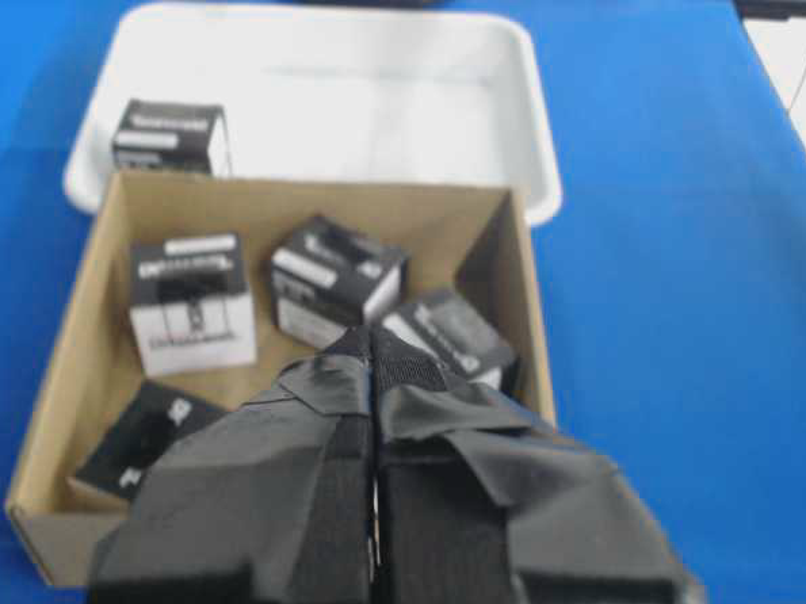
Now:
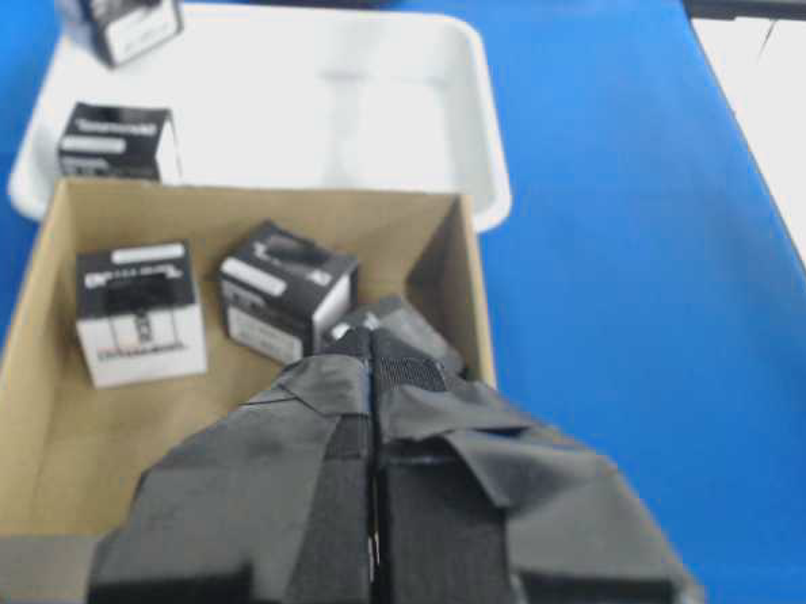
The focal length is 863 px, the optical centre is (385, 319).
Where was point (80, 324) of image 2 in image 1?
[134, 313]
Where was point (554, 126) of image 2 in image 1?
[604, 125]
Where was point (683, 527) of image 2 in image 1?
[739, 526]
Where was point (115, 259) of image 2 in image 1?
[168, 249]
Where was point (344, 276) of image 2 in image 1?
[394, 269]
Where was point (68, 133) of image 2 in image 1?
[122, 129]
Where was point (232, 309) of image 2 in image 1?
[282, 300]
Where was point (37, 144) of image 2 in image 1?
[91, 140]
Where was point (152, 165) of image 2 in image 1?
[204, 160]
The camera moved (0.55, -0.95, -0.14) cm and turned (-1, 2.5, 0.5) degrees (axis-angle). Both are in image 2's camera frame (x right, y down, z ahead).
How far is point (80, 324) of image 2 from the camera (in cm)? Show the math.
Same point in image 1: (134, 313)
Lens distortion: small
With the camera's turn undone = (134, 313) rotated by (1, -2.5, -0.5) degrees = (92, 300)
Shift in y = 300 - 324 = -24 px
Pixels from centre = 300 - 319 = -19 px
Depth = (focal length * move down - pixels from centre * move ahead) / shift = (863 * (-0.95) - (-19) * (-0.14)) / (-24) = (-819.85 - 2.66) / (-24) = -822.51 / (-24) = 34.3 cm
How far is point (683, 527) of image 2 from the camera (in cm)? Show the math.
Same point in image 1: (739, 526)
Lens distortion: small
With the camera's turn undone = (739, 526) rotated by (1, -2.5, -0.5) degrees = (696, 504)
Shift in y = 504 - 527 = -23 px
Pixels from centre = 504 - 319 = 185 px
Depth = (focal length * move down - pixels from centre * move ahead) / shift = (863 * (-0.95) - 185 * (-0.14)) / (-23) = (-819.85 - (-25.9)) / (-23) = -793.95 / (-23) = 34.5 cm
